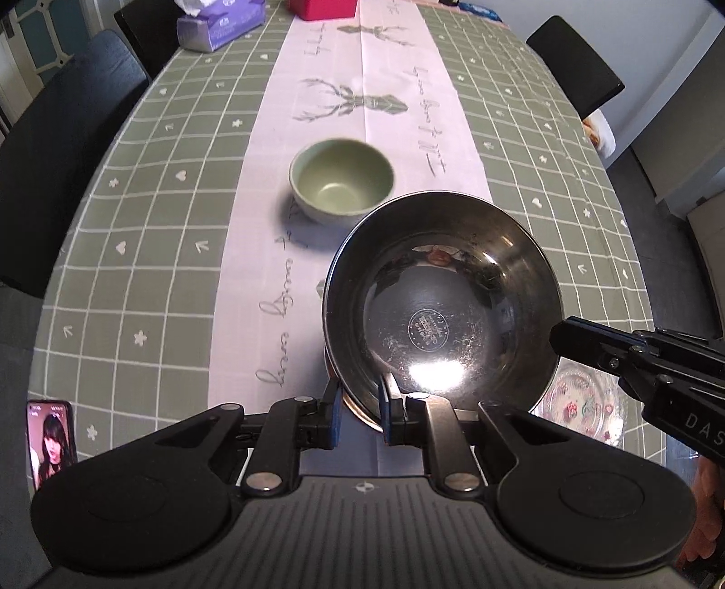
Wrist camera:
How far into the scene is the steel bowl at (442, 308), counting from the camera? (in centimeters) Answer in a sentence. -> Relative to the camera, the steel bowl at (442, 308) sits at a depth of 18.9 centimetres.
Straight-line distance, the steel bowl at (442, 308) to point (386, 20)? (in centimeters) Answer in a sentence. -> A string stretched from the steel bowl at (442, 308) to point (386, 20) would measure 72.8 centimetres.
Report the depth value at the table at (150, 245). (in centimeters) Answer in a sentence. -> The table at (150, 245) appears at a camera distance of 29.6 centimetres.
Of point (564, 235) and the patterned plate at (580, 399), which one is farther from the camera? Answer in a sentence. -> Of the patterned plate at (580, 399) and point (564, 235), the one sitting further away is point (564, 235).
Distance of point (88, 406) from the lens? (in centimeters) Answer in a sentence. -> The depth of point (88, 406) is 23.0 centimetres.
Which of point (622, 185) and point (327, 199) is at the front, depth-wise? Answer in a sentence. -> Checking point (622, 185) against point (327, 199), the one with less depth is point (327, 199).
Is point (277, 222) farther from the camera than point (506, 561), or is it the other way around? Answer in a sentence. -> Checking point (277, 222) against point (506, 561), the farther from the camera turns out to be point (277, 222).
